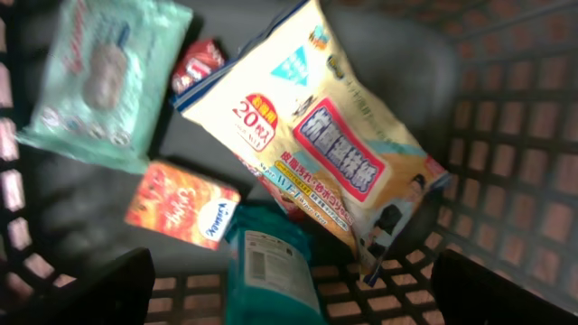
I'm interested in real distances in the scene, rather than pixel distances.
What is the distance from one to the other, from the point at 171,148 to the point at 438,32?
258 mm

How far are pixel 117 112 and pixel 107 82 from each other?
0.068 feet

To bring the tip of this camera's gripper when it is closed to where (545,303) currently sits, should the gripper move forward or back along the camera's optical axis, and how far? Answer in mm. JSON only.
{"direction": "back", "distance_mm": 34}

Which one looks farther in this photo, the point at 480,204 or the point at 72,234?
the point at 480,204

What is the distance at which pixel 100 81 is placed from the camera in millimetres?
197

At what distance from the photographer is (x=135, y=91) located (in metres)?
0.202

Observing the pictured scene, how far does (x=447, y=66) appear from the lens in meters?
0.278

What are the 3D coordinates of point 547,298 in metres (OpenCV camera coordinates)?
(0.184, 0.097, 0.208)

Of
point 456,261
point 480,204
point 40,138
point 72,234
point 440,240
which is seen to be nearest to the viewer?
point 456,261

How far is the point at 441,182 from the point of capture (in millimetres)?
275

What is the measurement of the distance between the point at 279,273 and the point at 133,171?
0.133 m

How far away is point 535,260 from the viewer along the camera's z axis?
21.6 centimetres

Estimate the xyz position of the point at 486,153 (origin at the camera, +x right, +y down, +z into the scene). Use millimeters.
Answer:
(170, -8, 252)

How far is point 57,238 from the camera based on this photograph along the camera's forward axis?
0.228 metres

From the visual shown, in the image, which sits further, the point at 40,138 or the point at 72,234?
the point at 72,234

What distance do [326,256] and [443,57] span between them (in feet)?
0.726

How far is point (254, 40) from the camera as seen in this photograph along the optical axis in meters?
0.237

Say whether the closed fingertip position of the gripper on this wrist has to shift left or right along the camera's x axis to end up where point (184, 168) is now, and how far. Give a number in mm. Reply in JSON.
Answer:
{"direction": "left", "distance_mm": 83}

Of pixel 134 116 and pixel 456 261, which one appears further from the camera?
pixel 134 116

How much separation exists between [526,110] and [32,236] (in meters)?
0.382

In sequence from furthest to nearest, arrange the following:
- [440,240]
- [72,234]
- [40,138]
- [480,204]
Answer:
[440,240] → [480,204] → [72,234] → [40,138]

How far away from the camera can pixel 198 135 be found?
9.54 inches

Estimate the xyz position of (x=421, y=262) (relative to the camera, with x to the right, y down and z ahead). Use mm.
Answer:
(128, 97, 285)

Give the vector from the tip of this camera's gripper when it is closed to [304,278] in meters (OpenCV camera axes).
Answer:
(0.010, 0.040, 0.092)

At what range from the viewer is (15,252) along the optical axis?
0.653 feet

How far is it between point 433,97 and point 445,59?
0.037 meters

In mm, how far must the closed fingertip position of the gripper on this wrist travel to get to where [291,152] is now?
135
